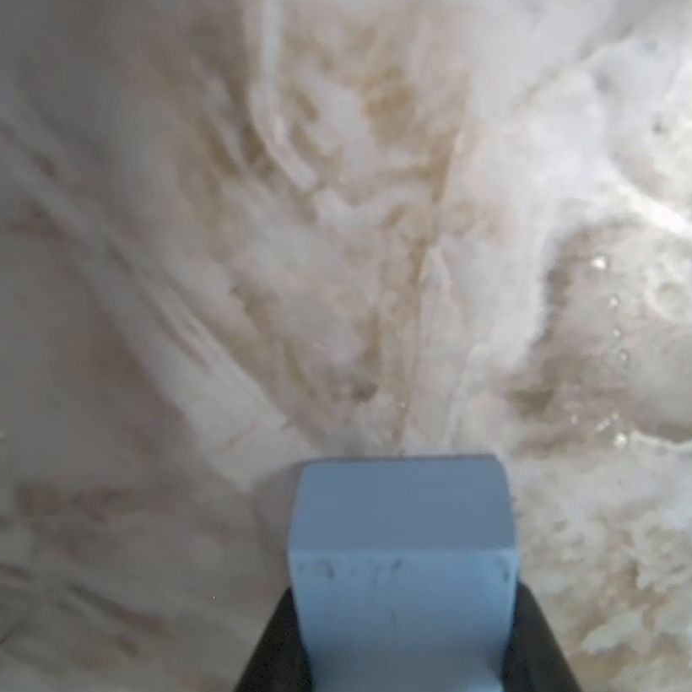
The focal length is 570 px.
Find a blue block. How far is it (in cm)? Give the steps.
Location: (404, 552)
Opposite edges: (300, 622), (512, 617)
Apparent size = sqrt((512 - 300)**2 + (622 - 617)**2) = 212 px
Actual size ~ 2.7 cm
Depth = focal length * actual size / apparent size = 570 * 2.7 / 212 = 7.3 cm
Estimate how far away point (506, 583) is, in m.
0.071
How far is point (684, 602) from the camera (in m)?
0.099
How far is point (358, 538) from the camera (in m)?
0.072
